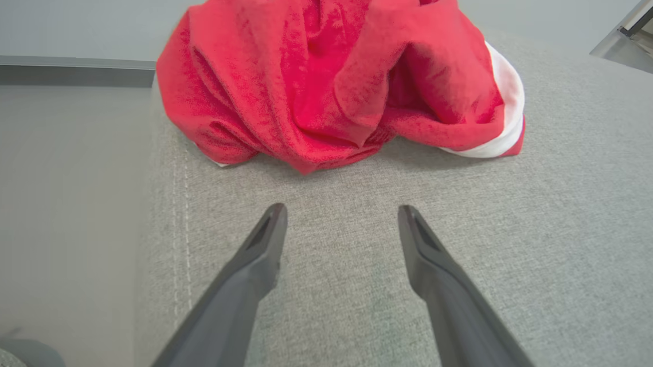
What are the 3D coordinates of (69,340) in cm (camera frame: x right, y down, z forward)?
(-36.1, 21.9, 36.2)

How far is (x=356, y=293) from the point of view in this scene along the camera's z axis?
126 mm

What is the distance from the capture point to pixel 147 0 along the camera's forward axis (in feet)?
1.751

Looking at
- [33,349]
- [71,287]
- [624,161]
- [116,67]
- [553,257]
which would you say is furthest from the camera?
[116,67]

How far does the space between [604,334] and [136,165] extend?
68.5 cm

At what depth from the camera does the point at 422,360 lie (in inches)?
4.34

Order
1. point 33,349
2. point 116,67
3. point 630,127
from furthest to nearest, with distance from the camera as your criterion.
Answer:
point 116,67 → point 33,349 → point 630,127

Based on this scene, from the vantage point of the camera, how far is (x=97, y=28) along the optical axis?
1.796 ft

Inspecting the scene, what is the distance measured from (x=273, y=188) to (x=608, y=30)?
1.164m

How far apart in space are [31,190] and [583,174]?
2.487ft

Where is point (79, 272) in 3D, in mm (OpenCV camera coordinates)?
(-384, 138, 418)

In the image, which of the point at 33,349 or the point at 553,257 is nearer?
the point at 553,257

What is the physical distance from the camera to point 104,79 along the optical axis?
679 mm

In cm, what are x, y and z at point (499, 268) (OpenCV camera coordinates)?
(9.0, 4.4, 13.8)

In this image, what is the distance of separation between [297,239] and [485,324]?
9.6 cm

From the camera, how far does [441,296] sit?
0.223 feet

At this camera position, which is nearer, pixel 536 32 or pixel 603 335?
pixel 603 335

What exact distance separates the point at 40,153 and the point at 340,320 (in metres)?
0.690

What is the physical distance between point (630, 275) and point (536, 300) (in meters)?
0.080

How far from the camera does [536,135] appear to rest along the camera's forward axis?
0.709ft

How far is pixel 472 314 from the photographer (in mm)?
60

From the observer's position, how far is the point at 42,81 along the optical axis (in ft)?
2.065

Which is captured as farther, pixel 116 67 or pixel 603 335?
pixel 116 67
